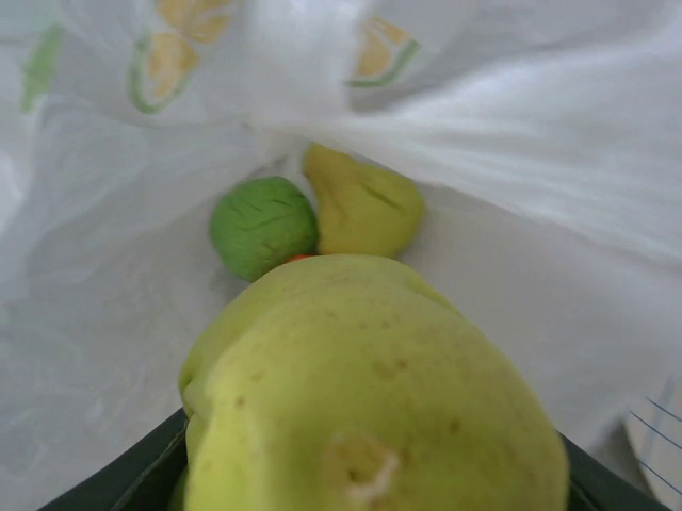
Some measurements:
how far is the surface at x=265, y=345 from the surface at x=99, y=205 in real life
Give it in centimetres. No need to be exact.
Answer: About 40 centimetres
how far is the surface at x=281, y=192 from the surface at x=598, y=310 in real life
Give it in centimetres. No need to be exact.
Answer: About 20 centimetres
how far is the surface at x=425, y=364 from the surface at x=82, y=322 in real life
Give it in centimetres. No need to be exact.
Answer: About 34 centimetres
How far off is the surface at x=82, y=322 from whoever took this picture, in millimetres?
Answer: About 325 millimetres
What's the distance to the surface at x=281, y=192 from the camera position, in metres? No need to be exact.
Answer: About 0.26 metres
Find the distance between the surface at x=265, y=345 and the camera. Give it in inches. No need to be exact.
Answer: About 3 inches
